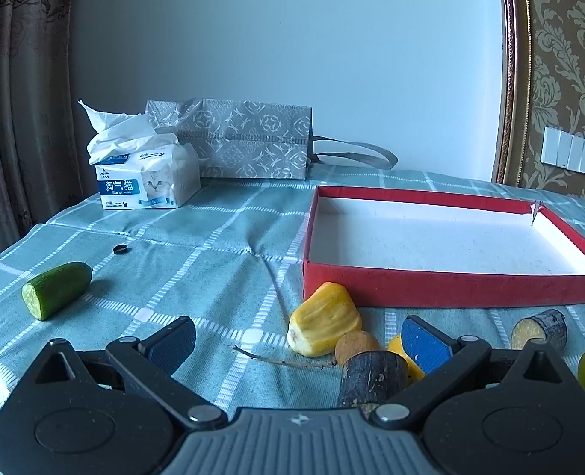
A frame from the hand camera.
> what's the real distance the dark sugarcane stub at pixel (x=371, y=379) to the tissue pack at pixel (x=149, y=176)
~0.363 meters
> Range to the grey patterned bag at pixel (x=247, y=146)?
~0.491 meters
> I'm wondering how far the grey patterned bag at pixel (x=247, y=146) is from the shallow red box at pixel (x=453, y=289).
~0.386 meters
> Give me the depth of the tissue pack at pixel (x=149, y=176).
~0.381 meters
